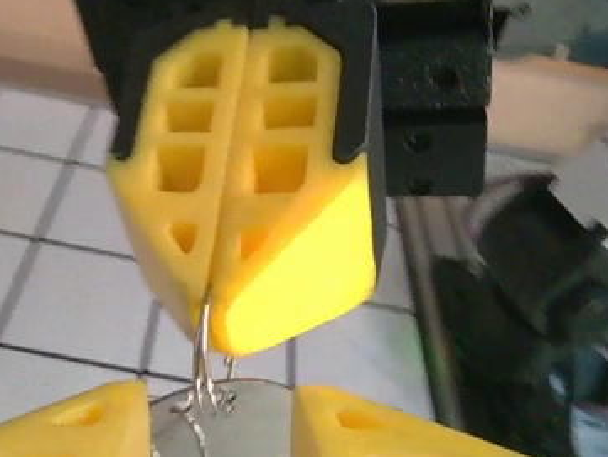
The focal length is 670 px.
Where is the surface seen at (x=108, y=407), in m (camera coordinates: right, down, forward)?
(-0.024, 0.022, 0.081)

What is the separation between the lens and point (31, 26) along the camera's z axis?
66.4 centimetres

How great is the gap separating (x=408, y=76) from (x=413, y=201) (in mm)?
495

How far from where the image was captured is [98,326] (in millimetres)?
453

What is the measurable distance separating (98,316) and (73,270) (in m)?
0.046

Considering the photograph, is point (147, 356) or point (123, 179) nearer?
point (123, 179)

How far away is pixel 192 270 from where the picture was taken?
0.113 m

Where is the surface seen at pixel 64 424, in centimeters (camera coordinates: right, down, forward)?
(-2.8, 2.3, 7.7)

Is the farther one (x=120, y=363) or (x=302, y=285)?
(x=120, y=363)

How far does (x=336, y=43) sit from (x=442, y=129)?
0.168ft

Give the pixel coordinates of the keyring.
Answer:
(201, 358)

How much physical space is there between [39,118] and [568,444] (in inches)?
19.83

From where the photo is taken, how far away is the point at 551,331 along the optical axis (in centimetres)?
44.1

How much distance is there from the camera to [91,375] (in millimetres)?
425

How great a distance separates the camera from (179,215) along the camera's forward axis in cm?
11.8

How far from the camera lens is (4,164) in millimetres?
542

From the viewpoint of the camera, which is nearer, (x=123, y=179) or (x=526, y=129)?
(x=123, y=179)

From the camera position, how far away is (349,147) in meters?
0.119
